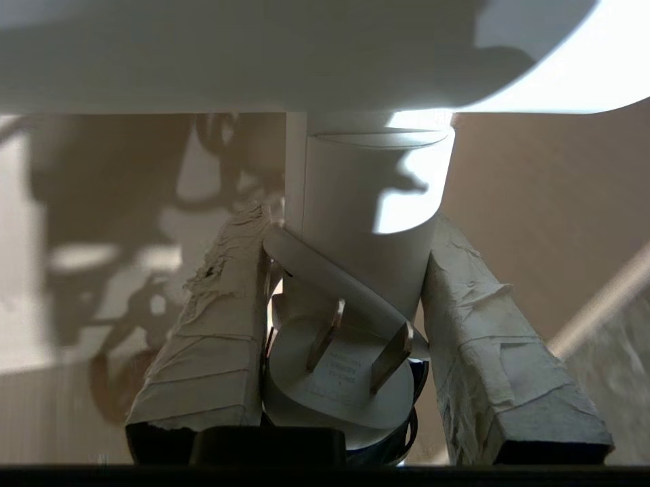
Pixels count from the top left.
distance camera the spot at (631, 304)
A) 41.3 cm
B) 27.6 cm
B
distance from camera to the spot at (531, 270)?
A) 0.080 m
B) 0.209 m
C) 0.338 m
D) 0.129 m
C
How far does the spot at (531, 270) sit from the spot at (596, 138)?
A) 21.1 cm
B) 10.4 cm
B
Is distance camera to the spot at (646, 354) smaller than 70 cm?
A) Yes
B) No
A
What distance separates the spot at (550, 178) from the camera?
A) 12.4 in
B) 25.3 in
A
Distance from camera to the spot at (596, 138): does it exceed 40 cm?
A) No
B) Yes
A
